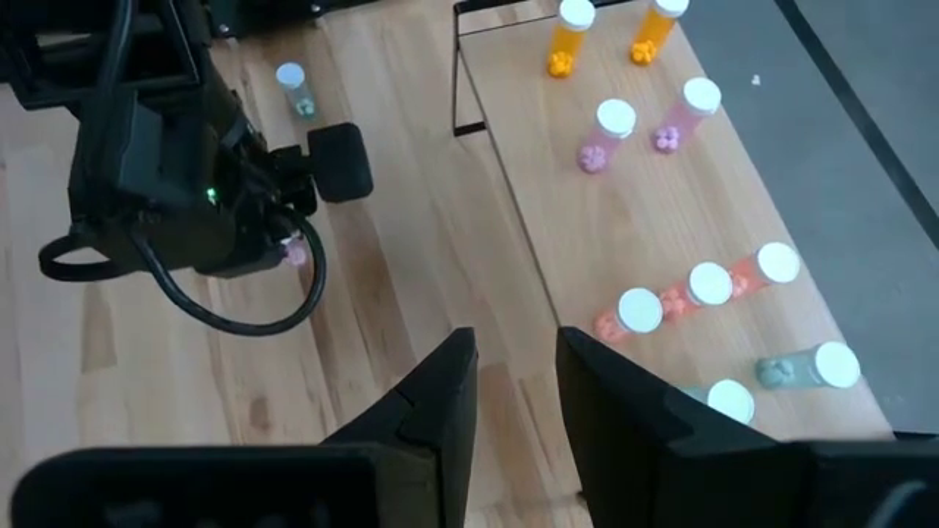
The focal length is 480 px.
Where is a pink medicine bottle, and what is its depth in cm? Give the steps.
Location: (634, 317)
Edges: (620, 297), (633, 333)
Apparent size = sqrt((633 - 620)^2 + (333 - 297)^2) = 38 px
Real size ≈ 2.2 cm
Distance from the camera = focal length * real size / apparent size = 480 * 2.2 / 38 = 27.8 cm
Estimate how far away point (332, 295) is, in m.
0.478
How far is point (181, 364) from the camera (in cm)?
44.9
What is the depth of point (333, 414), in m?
0.445
